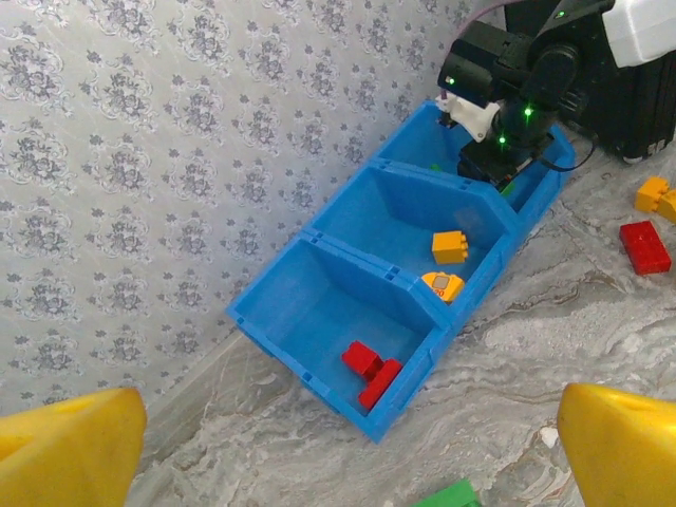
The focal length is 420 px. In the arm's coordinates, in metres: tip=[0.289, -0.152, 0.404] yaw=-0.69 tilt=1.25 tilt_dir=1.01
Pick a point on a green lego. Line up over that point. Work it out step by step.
Green lego: at (458, 491)
Where the gripper would land: below the picture
Gap right in the picture ≈ -0.034 m
Gap up in the picture ≈ 0.071 m
Picture right, in the arm's axes = (cos(yaw), sin(yaw)) = (cos(-0.69), sin(-0.69)) = (0.771, -0.637)
Picture up, in the arm's axes = (-sin(yaw), cos(yaw)) = (0.637, 0.771)
Move = gap right · picture right + gap up · picture up = -0.034 · (0.771, -0.637) + 0.071 · (0.637, 0.771) = (0.019, 0.076) m
New position = tip + move = (0.289, -0.152) + (0.019, 0.076) = (0.308, -0.076) m
Length of the move = √(0.019² + 0.076²) = 0.078 m
Lined up before the move (within 0.02 m)? 0.078 ≥ 0.02, so no
